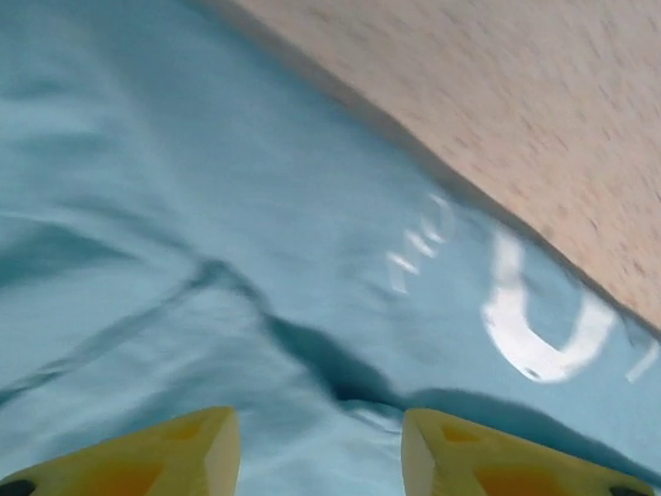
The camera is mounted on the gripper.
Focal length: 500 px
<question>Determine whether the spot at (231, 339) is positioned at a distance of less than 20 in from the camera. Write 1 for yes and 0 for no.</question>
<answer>1</answer>
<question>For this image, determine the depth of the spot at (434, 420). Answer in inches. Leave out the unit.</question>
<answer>3.3</answer>
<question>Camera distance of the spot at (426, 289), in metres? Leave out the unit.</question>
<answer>0.224</answer>
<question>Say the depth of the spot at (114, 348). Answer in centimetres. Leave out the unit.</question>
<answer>18.9</answer>
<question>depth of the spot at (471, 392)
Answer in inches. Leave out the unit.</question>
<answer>9.5</answer>
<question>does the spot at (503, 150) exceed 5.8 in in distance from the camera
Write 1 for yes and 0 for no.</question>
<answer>1</answer>
